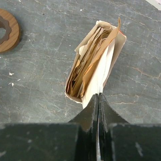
The camera is separated from the white filter seen at 102,68 by 16.6 centimeters.
Measured in 3D, the distance from the white filter seen at 102,68 to the surface at 87,37 is 9.6 centimeters.
Comparing the surface at 31,79 with the surface at 88,47, the nearer to the camera is the surface at 88,47.
The camera is separated from the surface at 70,67 by 36.8 centimeters.
For the surface at 24,27 versus the surface at 87,37, closer to the camera is the surface at 87,37.
The range from the camera to the surface at 155,86 is 36.7 centimeters.
Measured from the camera, the surface at 156,94 is 36.7 centimeters away.
The distance from the surface at 156,94 to the surface at 70,67 is 23.9 centimeters.
